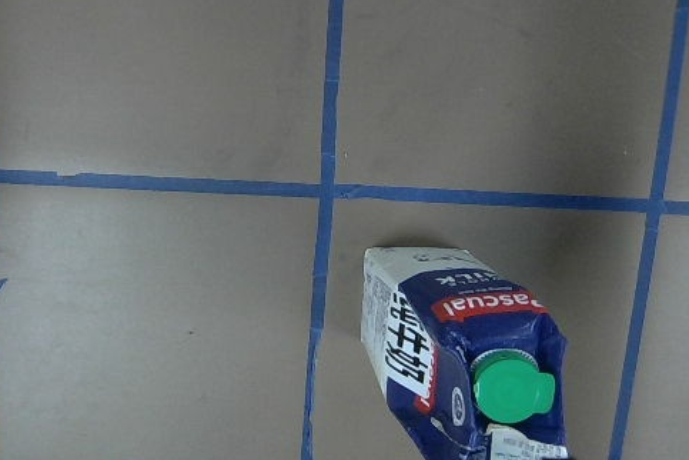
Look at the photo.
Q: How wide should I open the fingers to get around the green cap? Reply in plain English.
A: I'd put it at 3.6 centimeters.
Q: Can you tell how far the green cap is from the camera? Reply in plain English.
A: Roughly 29.8 centimeters from the viewpoint.
